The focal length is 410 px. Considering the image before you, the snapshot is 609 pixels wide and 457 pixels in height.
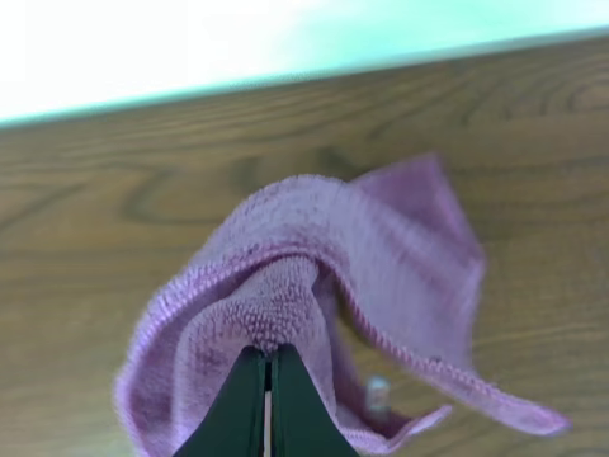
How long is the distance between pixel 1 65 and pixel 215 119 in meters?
0.18

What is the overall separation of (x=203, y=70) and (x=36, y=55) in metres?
0.13

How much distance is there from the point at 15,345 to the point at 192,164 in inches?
7.88

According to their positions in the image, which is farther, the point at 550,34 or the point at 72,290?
the point at 550,34

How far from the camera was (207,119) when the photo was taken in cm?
34.6

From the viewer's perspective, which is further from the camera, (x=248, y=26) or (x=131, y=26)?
(x=248, y=26)

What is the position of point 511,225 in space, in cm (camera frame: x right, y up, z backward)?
(15.6, 0.2, -32.7)

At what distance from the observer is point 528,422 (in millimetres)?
295

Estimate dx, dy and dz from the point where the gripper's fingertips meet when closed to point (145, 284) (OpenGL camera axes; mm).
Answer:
(-116, -10, -219)

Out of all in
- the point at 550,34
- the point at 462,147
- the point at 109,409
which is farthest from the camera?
the point at 550,34

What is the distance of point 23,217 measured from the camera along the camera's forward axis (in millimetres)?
325

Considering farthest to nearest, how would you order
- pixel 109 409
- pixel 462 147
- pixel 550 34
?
pixel 550 34, pixel 462 147, pixel 109 409

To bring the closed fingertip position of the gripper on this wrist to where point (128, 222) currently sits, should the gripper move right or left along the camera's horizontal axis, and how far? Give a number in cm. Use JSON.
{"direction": "left", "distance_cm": 13.4}

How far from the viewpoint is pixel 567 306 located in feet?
1.03

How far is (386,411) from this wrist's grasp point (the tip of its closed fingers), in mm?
230

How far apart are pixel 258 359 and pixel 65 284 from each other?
292 millimetres

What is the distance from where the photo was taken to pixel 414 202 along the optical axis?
0.32 m

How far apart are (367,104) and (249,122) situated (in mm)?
100

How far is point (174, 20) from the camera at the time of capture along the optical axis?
300 millimetres

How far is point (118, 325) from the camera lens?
1.003ft

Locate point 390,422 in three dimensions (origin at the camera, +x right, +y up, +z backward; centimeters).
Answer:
(5.9, -13.4, -29.2)

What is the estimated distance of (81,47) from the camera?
306mm

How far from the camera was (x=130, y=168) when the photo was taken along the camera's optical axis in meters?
0.34

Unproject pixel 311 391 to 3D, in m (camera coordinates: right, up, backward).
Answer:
(0.001, -0.029, -0.074)

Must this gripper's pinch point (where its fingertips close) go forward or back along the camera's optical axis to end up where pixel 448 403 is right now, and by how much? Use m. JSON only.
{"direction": "forward", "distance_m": 0.203}

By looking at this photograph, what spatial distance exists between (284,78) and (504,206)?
8.11 inches

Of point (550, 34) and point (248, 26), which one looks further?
point (550, 34)
